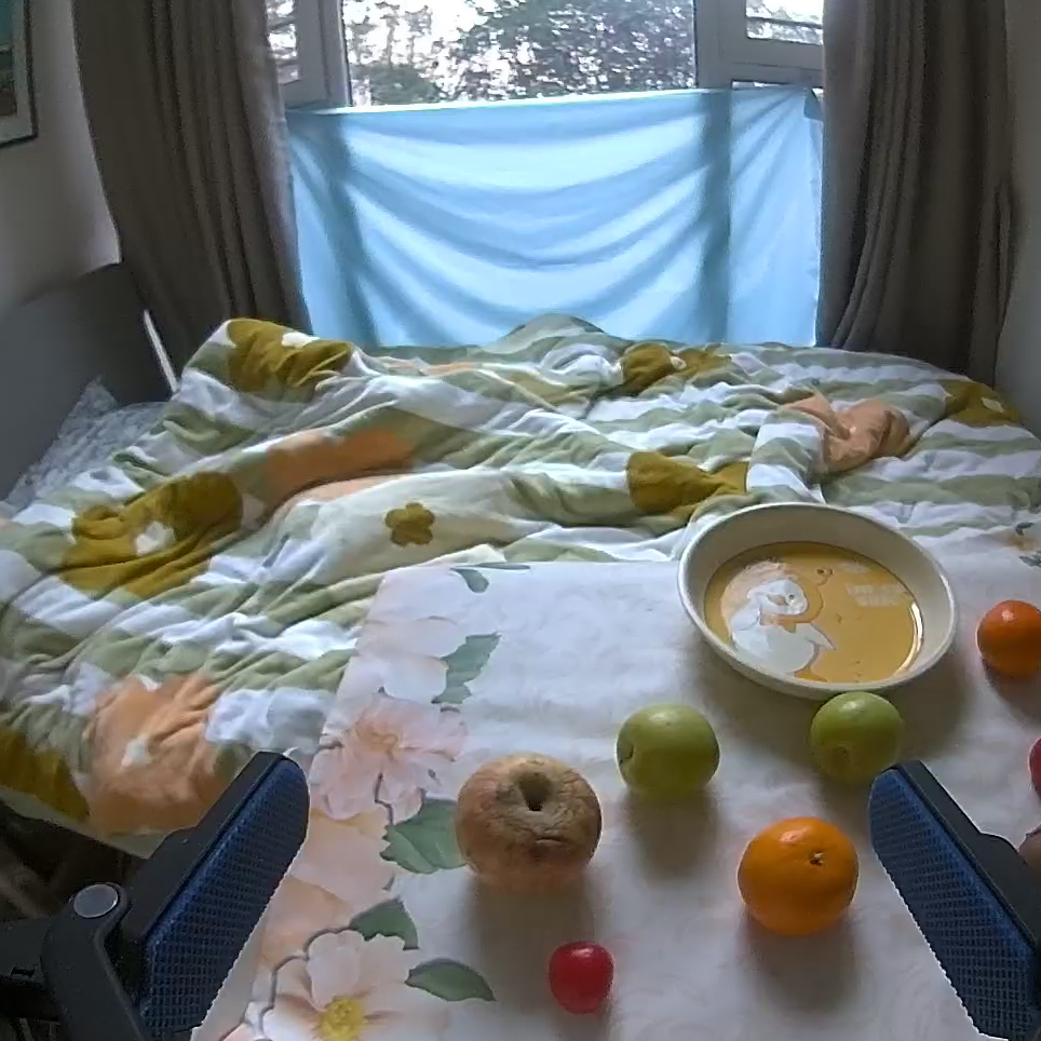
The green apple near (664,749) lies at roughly 329 mm from the camera.
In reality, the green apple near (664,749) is 54 mm wide.
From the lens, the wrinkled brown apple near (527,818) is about 285 mm away.
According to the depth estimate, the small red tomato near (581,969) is 257 mm from the camera.
